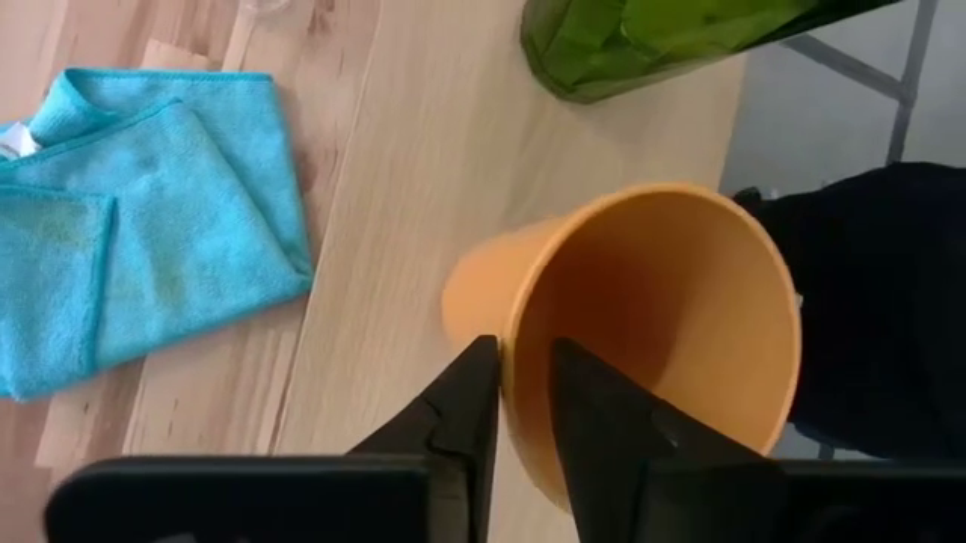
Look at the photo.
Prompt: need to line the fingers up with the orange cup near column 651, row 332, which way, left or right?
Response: Right.

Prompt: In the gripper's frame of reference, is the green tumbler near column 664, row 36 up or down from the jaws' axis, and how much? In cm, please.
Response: 7.4 centimetres up.

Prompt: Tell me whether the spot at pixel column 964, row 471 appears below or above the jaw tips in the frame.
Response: Below.

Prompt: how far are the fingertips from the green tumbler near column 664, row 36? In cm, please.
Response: 11.7 centimetres.

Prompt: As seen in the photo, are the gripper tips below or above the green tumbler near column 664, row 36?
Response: Below.

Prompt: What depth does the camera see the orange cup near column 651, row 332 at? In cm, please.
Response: 16.7 centimetres.

